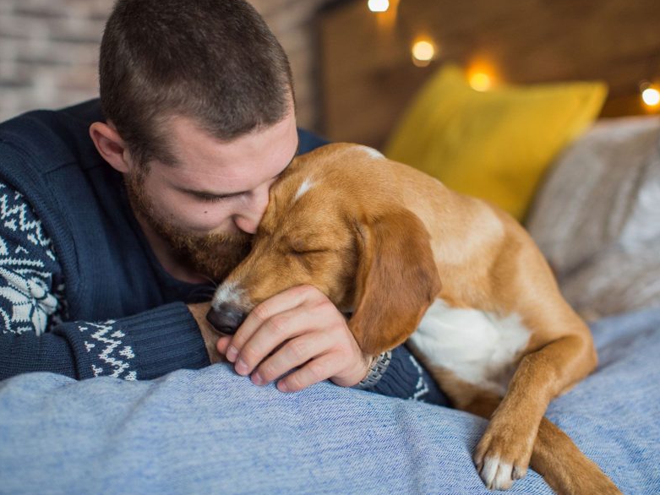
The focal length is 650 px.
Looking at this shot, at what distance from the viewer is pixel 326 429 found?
1.08m

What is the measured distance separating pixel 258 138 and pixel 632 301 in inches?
46.5

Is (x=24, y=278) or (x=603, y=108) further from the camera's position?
(x=603, y=108)

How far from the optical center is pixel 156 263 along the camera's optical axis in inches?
67.9

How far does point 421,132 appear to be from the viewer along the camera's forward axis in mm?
3156

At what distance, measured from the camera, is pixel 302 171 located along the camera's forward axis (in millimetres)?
1582

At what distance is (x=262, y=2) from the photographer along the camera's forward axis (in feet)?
18.5

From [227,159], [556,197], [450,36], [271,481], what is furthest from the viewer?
[450,36]

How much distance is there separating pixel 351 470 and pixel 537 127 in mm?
1912

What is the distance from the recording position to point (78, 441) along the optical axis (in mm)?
925

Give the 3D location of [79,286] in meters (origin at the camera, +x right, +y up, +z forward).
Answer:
(-0.60, -0.09, 1.59)

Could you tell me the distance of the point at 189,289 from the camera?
1760 mm

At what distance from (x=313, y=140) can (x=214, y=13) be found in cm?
73

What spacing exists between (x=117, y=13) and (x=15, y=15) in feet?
14.9

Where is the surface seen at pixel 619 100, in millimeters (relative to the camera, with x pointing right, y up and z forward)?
(1223, 624, 2681)

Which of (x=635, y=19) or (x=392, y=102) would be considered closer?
(x=635, y=19)

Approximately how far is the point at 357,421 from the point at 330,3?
405cm

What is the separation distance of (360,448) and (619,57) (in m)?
2.24

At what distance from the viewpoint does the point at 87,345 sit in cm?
125

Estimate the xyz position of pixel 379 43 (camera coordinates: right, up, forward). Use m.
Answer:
(0.31, 1.31, 4.13)

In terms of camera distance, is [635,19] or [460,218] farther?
[635,19]

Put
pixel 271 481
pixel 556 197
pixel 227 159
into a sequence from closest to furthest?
pixel 271 481 → pixel 227 159 → pixel 556 197

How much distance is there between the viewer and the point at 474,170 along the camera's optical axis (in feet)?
8.70
